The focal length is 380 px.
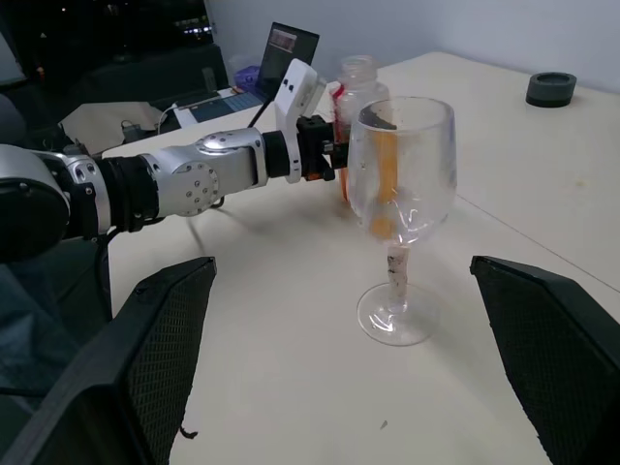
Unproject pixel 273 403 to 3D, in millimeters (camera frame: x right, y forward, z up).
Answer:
(-20, 249, -113)

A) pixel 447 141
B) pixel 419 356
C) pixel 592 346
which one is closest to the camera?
pixel 592 346

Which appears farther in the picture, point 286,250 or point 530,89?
point 530,89

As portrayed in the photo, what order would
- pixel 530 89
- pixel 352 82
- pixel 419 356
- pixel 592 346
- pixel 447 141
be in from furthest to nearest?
pixel 530 89
pixel 352 82
pixel 419 356
pixel 447 141
pixel 592 346

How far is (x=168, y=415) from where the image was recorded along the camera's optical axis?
69mm

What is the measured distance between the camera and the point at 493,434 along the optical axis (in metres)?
0.213

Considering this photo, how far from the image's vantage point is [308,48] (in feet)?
2.681

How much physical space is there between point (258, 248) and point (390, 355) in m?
0.163

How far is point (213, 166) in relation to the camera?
342mm

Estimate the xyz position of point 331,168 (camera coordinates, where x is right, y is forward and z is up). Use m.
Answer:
(0.028, 0.386, 0.064)

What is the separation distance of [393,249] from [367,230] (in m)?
0.026

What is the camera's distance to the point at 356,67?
0.348 metres

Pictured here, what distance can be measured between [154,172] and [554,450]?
12.29 inches

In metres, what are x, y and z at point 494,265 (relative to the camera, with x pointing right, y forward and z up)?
(0.046, 0.092, -0.008)

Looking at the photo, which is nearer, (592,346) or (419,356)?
(592,346)

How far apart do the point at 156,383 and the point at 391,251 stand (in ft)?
0.639

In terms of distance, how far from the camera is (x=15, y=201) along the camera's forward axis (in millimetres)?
231

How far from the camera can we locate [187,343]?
0.261 ft

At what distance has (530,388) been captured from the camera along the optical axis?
0.252 ft

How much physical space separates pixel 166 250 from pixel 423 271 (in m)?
0.250

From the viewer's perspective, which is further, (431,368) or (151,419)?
(431,368)

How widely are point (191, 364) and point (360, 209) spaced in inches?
6.17

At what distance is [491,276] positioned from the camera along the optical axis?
93 mm
